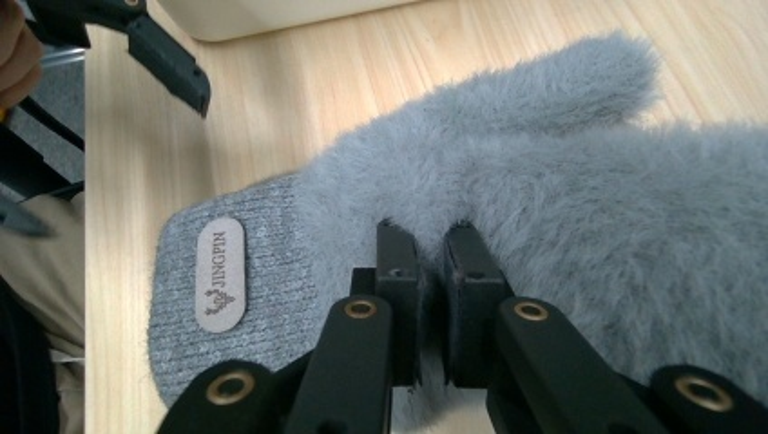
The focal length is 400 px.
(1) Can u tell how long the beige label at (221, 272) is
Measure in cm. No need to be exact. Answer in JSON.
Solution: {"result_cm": 6}
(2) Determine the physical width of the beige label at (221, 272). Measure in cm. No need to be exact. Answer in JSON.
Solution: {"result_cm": 3}
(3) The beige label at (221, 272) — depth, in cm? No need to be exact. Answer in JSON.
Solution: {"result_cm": 22}
